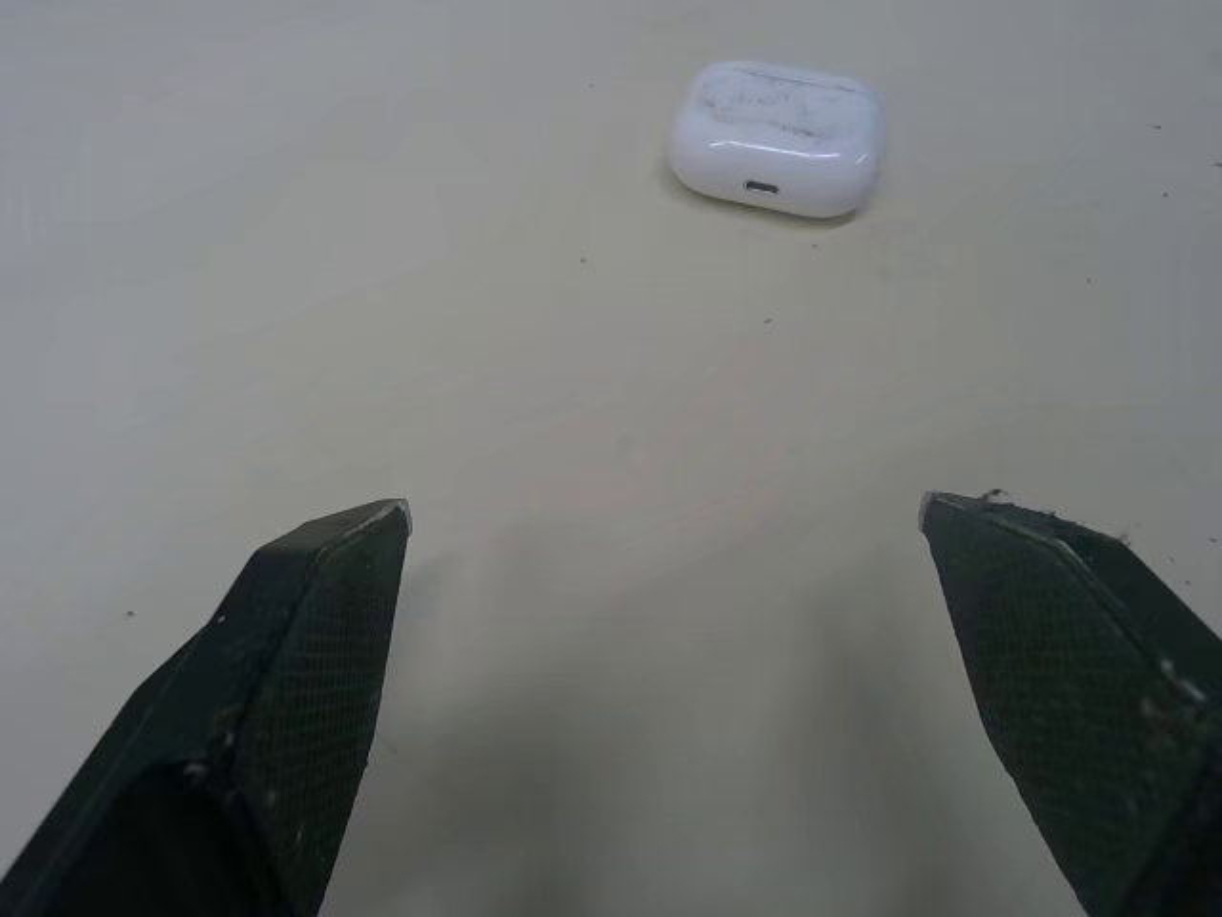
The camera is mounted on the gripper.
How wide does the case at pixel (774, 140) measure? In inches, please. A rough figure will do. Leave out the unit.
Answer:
2
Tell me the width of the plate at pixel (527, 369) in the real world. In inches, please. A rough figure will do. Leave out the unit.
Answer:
not visible
